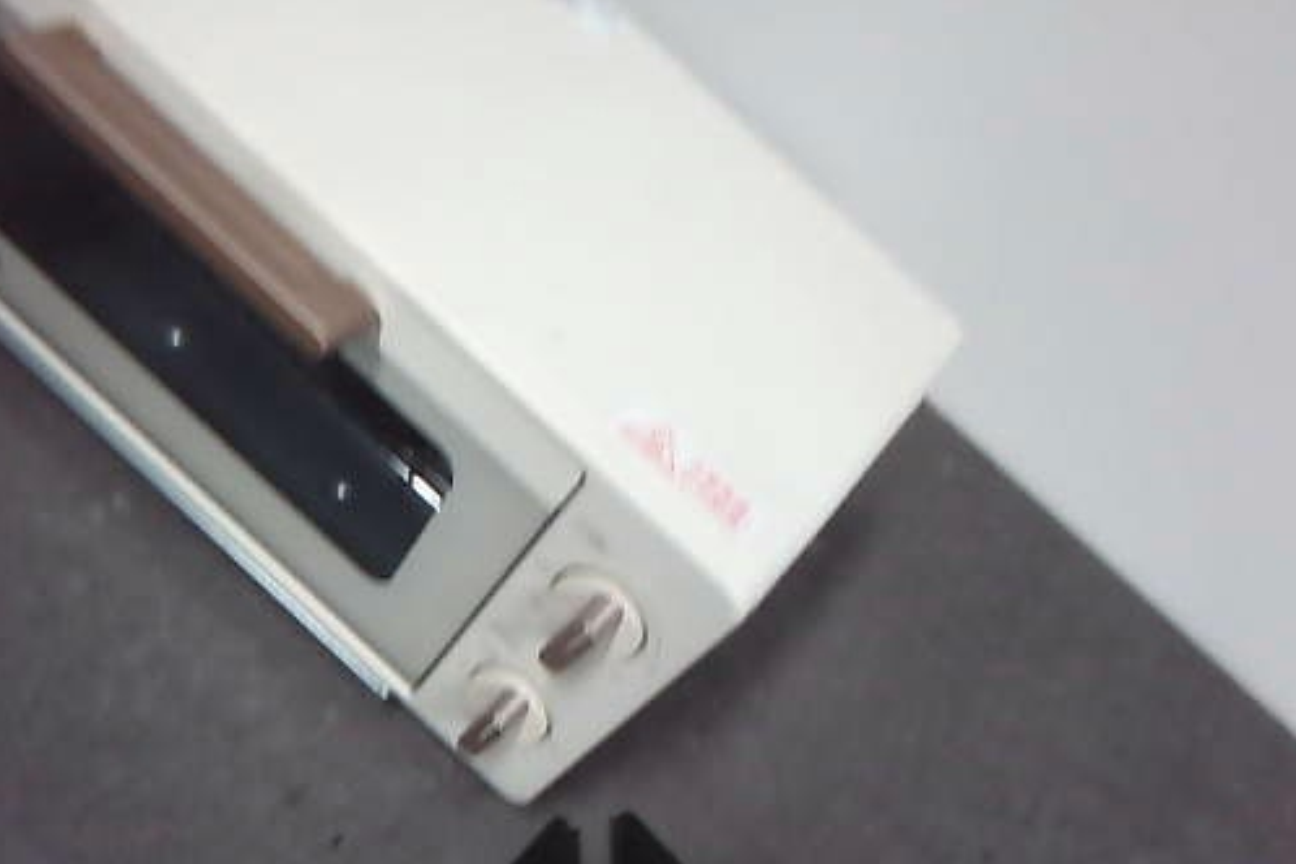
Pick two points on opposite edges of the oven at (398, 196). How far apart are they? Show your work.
Physical span ≈ 25.4 cm
Edges: (141, 471), (576, 8)
Span in the image = √((576 - 141)² + (471 - 8)²) = 635 px
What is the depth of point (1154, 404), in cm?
73.0
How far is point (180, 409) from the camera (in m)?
0.458
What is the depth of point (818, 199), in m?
0.476
